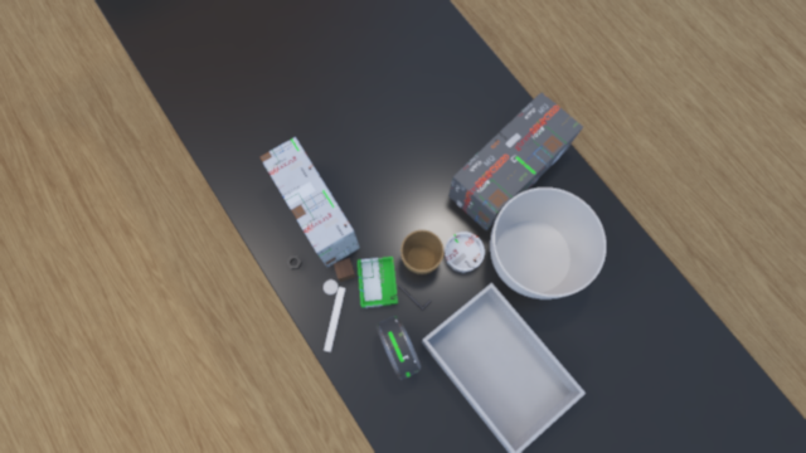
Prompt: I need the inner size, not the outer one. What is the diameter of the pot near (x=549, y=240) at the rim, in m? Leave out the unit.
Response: 0.15

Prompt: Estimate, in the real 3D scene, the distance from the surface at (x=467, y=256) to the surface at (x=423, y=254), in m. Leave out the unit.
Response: 0.07

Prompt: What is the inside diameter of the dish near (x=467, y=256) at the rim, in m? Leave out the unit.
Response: 0.05

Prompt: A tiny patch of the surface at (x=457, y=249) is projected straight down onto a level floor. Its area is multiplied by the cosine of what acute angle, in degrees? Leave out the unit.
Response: 0

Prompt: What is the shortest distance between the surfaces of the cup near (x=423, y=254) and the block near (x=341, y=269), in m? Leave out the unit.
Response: 0.08

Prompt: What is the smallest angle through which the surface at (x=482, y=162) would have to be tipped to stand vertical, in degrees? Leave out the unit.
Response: 90

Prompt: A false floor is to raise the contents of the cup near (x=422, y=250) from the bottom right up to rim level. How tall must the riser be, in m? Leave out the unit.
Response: 0.05

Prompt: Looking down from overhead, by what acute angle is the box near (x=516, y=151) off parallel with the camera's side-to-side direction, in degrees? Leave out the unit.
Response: 45

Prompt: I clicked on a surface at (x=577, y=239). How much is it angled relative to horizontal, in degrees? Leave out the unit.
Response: 74

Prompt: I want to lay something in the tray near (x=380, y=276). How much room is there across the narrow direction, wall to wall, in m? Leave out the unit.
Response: 0.05

